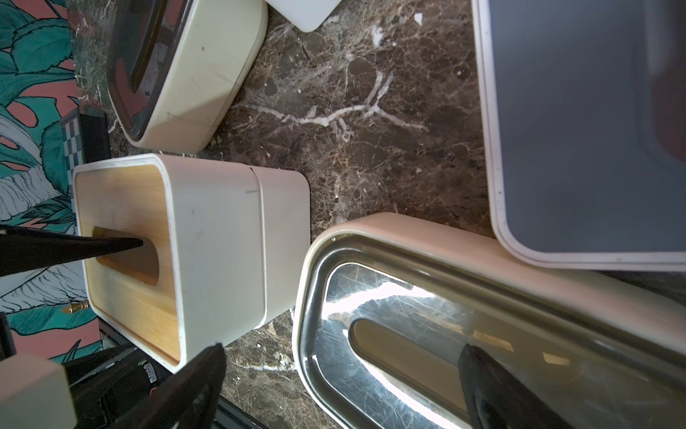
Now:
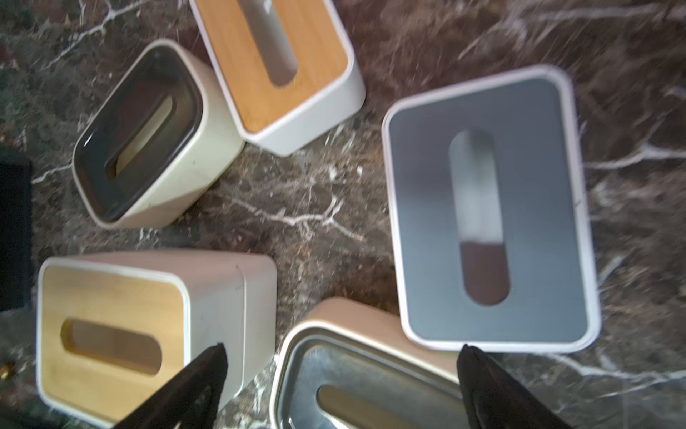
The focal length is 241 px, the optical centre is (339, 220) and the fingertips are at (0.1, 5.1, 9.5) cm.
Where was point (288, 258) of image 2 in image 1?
[321, 172]
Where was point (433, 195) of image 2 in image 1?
out of view
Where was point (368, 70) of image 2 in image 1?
out of view
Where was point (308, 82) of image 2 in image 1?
out of view
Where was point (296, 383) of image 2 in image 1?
[321, 313]
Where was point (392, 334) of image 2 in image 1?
[471, 248]
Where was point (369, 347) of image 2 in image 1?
[431, 262]
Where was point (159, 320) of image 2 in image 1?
[151, 218]
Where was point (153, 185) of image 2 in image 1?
[165, 85]
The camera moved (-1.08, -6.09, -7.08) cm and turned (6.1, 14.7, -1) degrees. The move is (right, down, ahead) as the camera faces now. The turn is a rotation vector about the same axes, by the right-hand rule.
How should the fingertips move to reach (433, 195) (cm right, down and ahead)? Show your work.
Match in image 1: out of view, so can't triangulate
Estimated depth: about 18.3 cm
Right of the camera = (x - centre x) * depth / focal length = (433 - 339) * 18.3 / 241 = 7.1 cm
Down from the camera = (y - centre y) * depth / focal length = (195 - 220) * 18.3 / 241 = -1.9 cm
From the fingertips = (right, down, depth) - fingertips = (7.1, -1.9, 18.3) - (0.1, 5.1, 9.5) = (7.0, -7.0, 8.8) cm
Between the fingers? no
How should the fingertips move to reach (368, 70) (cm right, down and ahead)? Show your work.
Match in image 1: out of view, so can't triangulate
Estimated depth: about 25.6 cm
Right of the camera: about 3.1 cm
Down from the camera: about -14.9 cm
From the fingertips = (right, down, depth) - fingertips = (3.1, -14.9, 25.6) - (0.1, 5.1, 9.5) = (3.0, -20.0, 16.1) cm
Between the fingers? no
